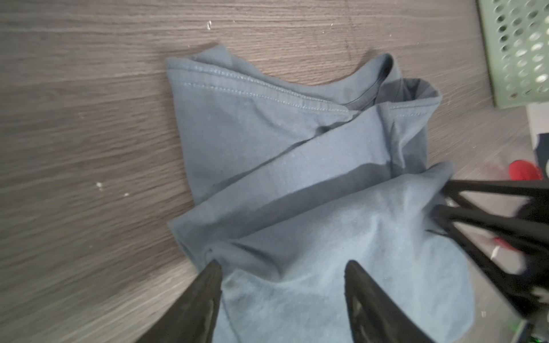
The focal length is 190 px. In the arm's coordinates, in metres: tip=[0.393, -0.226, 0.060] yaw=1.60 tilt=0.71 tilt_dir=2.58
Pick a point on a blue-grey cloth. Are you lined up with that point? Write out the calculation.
Blue-grey cloth: pixel (315, 188)
Where the gripper would land if lowered vertically: (263, 261)
Error right in the picture ~ 0.044 m
Error up in the picture ~ 0.039 m
Picture right, in the arm's axes = (cos(yaw), sin(yaw)) = (cos(1.60), sin(1.60)) = (-0.029, 1.000)
Picture up, in the arm's axes = (-sin(yaw), cos(yaw)) = (-1.000, -0.029)
Move = error right * picture right + error up * picture up = 0.044 * (-0.029, 1.000) + 0.039 * (-1.000, -0.029) = (-0.040, 0.043) m
Goal = tip + move = (0.393, -0.226) + (-0.040, 0.043) = (0.353, -0.183) m
Distance to move = sqrt((-0.040)**2 + 0.043**2) = 0.059 m
Lined up (within 0.02 m)? 0.059 >= 0.02, so no
